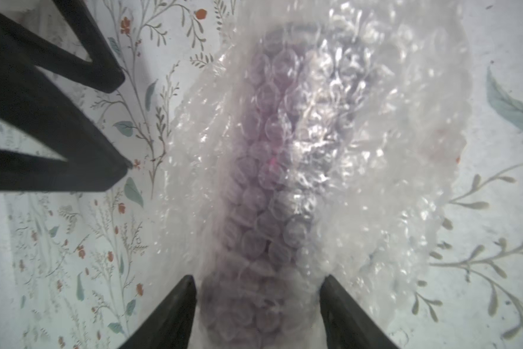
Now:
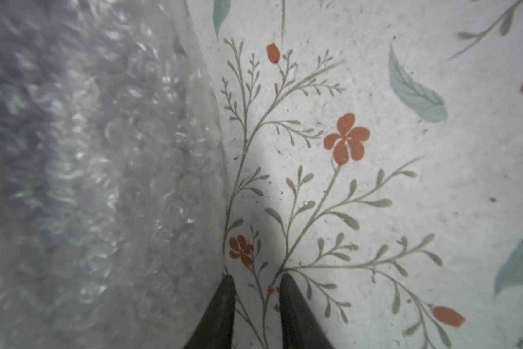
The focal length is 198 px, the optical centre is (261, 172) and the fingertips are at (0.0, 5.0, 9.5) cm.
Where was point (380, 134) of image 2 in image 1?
[477, 142]
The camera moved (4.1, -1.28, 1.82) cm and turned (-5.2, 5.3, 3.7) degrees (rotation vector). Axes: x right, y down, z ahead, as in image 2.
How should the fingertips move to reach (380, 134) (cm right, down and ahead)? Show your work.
Match in image 1: (477, 142)
Lens distortion: small
Without the rotation = (477, 142) rotated by (5.2, -5.3, -3.7) degrees = (441, 114)
Shift in x = 441 - 380 = 61 px
Pixels from centre = 441 - 261 = 180 px
Depth = (focal length * move right - pixels from centre * move ahead) / shift = (198 * 4.1 - 180 * 1.82) / 61 = (811.8 - 327.6) / 61 = 484.2 / 61 = 7.9 cm
Right of the camera = (x - centre x) * depth / focal length = (380 - 261) * 7.9 / 198 = 4.7 cm
Down from the camera = (y - centre y) * depth / focal length = (134 - 172) * 7.9 / 198 = -1.5 cm
Offset = (right, down, depth) - fingertips = (4.7, -1.5, 7.9) - (0.0, 5.0, 9.5) = (4.7, -6.5, -1.6) cm
Would the fingertips close on that exact spot? no
